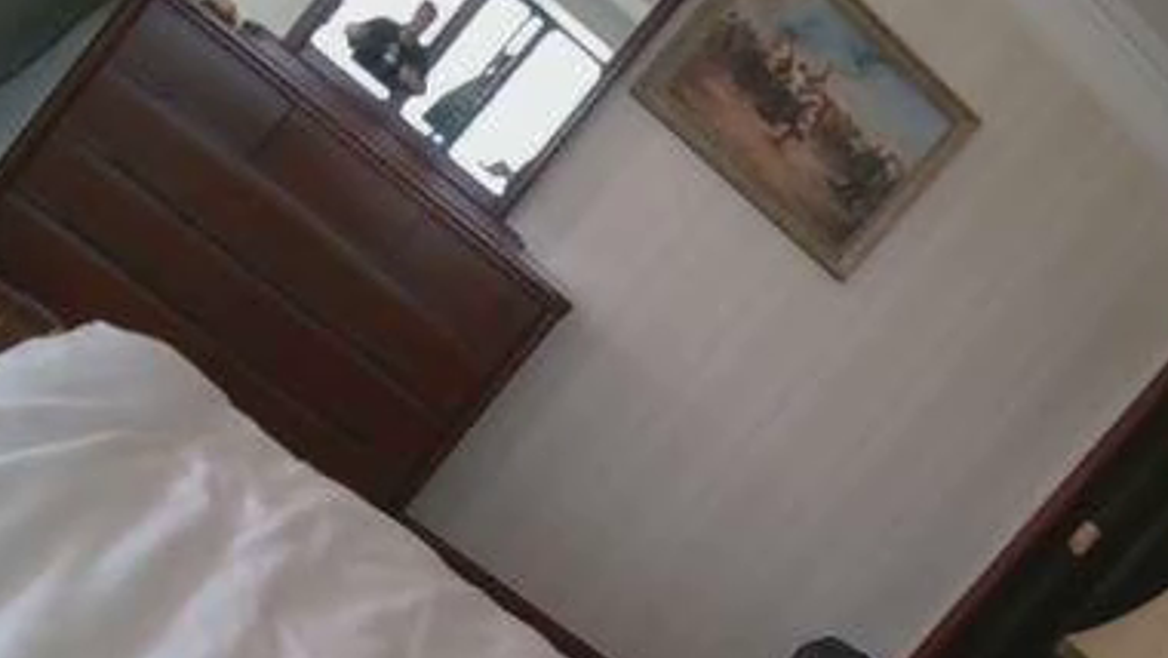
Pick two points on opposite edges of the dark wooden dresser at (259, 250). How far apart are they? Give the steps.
Physical size ≈ 108.3 cm
Endpoints: (58, 101), (477, 413)
Size in pixels = √((477 − 58)² + (413 − 101)²) = 522 px
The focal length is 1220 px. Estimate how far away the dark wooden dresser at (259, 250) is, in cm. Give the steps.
Distance from the camera = focal length × physical size ÷ size in pixels = 1220 × 108.3 ÷ 522 = 253.1 cm
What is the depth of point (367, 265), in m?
2.701
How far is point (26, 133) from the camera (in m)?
2.494
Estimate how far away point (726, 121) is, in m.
3.206
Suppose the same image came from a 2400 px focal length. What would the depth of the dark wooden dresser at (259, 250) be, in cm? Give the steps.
Distance from the camera = focal length × physical size ÷ size in pixels = 2400 × 108.3 ÷ 522 = 497.9 cm
